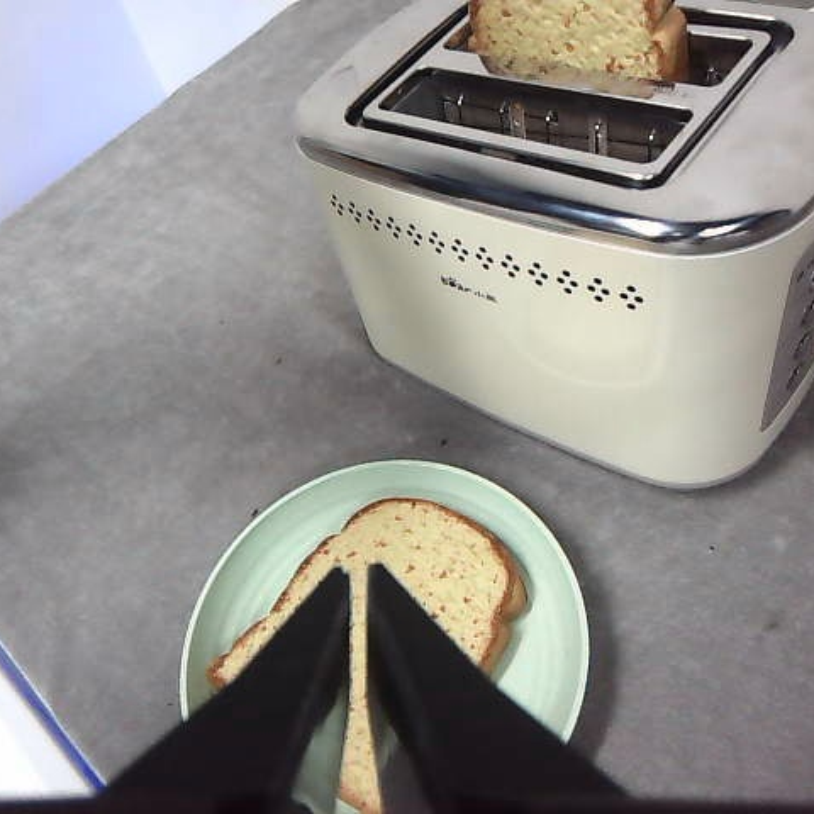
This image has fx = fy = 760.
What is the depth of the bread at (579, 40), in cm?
37.5
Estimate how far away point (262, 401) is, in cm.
52.2
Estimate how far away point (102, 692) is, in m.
0.42
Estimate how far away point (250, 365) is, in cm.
54.6
